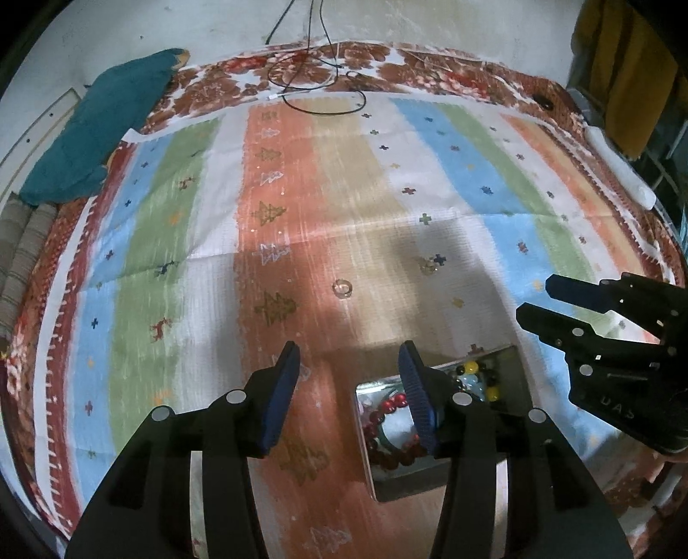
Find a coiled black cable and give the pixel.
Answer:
(318, 92)

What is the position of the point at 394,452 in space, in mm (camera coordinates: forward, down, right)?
(195, 146, 40)

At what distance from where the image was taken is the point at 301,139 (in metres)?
0.399

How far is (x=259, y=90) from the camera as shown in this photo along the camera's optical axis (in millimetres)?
501

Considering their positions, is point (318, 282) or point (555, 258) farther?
point (555, 258)

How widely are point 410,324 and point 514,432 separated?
201 mm

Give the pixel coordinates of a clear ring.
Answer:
(342, 287)

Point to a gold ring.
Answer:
(426, 267)

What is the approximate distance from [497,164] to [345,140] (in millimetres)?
292

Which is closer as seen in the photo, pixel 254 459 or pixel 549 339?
pixel 549 339

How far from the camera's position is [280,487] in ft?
0.559

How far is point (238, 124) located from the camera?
42.4 cm

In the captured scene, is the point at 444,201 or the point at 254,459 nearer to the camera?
the point at 254,459

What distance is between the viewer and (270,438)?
0.070 meters

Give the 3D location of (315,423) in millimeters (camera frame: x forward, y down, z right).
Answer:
(204, 120, -28)

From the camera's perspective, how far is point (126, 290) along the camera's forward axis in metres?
0.254

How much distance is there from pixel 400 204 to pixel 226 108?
48.2 centimetres

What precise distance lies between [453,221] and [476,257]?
0.058 meters

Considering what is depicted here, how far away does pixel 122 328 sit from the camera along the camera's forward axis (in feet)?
0.755

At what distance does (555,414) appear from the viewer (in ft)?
0.671
